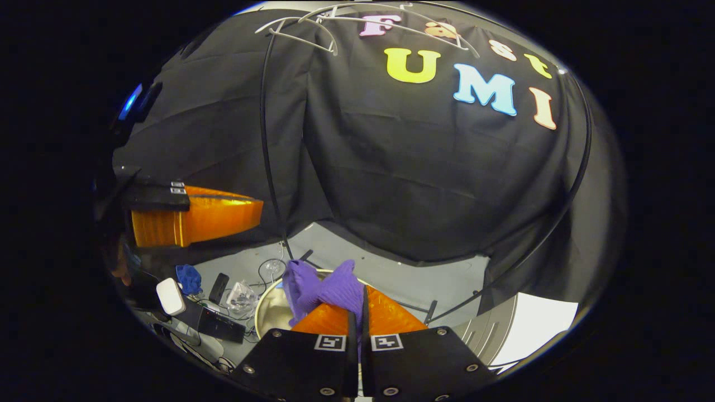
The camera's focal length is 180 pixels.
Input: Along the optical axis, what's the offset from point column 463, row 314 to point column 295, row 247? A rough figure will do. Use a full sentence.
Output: How much farther point column 295, row 247 is than point column 463, row 314 from the camera: 43 centimeters.
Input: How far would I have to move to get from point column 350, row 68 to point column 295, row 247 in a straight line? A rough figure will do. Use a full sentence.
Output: The distance separating point column 350, row 68 and point column 295, row 247 is roughly 133 centimeters.
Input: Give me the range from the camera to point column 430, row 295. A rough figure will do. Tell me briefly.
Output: The depth of point column 430, row 295 is 86 centimeters.
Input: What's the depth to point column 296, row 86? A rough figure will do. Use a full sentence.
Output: The distance between the lens and point column 296, row 86 is 80 centimeters.
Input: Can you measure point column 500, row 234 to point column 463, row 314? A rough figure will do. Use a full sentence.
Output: The segment joining point column 500, row 234 and point column 463, row 314 has a length of 59 centimeters.
